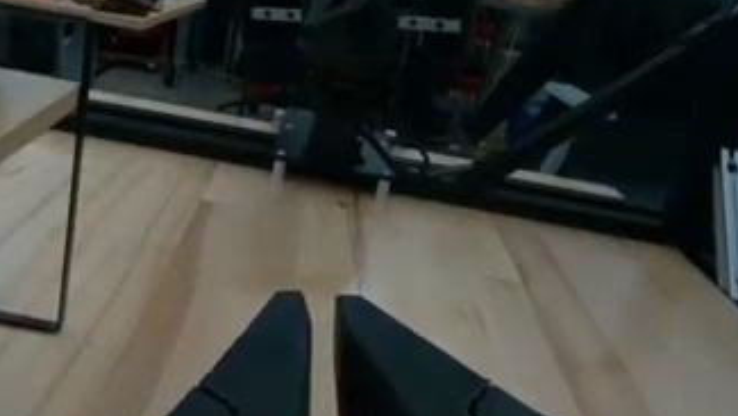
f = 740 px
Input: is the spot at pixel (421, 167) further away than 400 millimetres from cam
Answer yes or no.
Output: yes
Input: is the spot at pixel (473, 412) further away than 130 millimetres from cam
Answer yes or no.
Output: no
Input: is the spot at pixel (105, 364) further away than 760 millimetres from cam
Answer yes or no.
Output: no
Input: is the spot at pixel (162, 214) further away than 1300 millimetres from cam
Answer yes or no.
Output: no
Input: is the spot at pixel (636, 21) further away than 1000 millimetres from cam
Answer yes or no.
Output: yes
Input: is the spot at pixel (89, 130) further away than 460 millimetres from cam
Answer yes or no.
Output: yes
